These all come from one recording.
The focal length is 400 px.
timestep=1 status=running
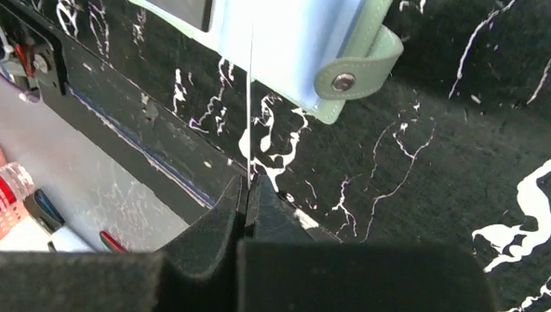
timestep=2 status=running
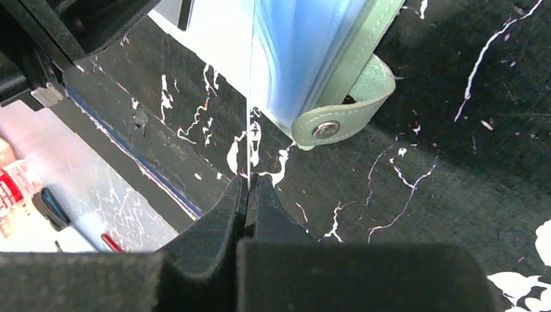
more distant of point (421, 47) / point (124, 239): point (124, 239)
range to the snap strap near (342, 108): 13.3cm
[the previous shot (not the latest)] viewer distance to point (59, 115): 45.0cm
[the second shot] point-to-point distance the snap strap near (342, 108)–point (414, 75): 3.5cm
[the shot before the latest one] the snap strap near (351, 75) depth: 15.9cm
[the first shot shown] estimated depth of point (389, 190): 22.3cm
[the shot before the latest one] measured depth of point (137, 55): 29.8cm
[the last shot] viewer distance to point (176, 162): 30.8cm
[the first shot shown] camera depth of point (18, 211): 70.7cm
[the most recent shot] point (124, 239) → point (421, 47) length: 47.3cm
